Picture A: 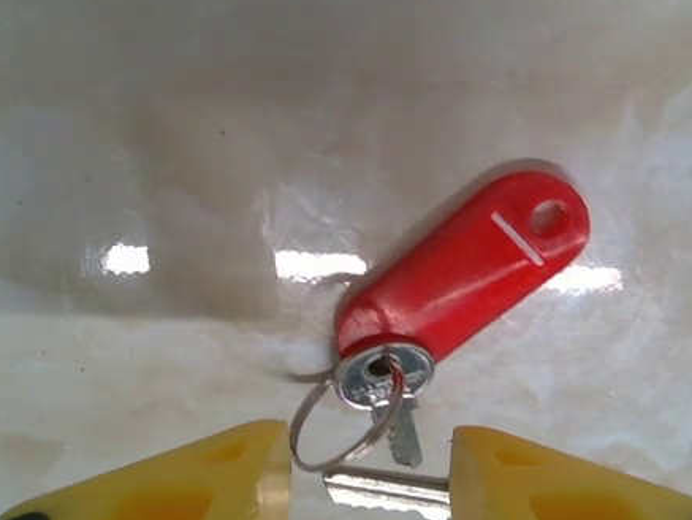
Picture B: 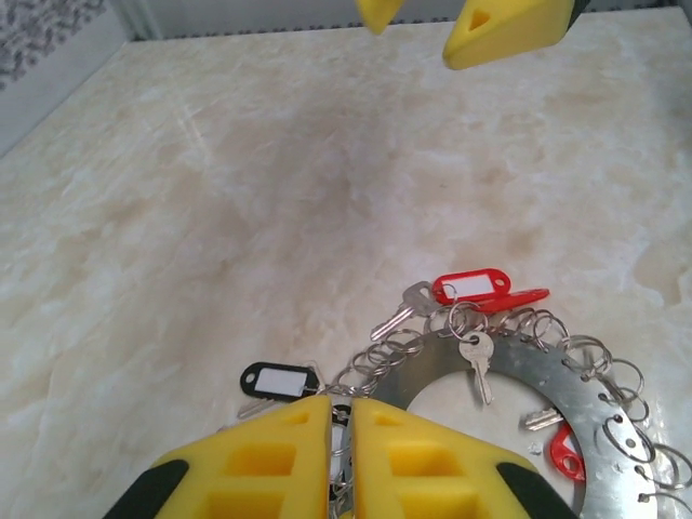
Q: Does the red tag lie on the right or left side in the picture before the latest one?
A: right
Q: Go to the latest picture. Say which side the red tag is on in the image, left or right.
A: right
